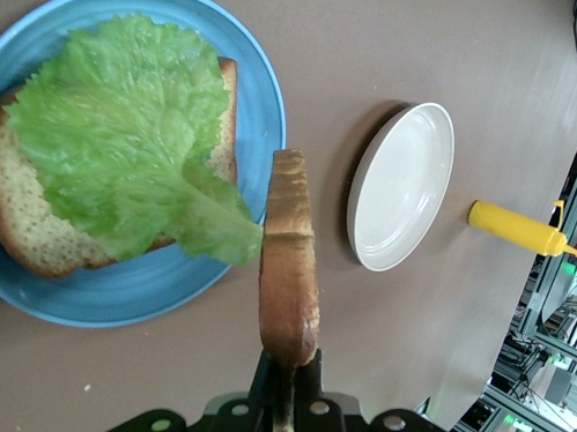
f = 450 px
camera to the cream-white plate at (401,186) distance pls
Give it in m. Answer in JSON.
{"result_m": 0.531}
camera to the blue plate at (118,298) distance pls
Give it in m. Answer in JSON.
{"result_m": 0.295}
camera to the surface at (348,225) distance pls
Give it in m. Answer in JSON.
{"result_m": 0.464}
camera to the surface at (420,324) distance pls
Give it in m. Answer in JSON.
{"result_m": 0.778}
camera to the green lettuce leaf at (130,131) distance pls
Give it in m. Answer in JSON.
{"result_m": 0.228}
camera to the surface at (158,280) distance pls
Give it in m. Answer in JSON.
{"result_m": 0.313}
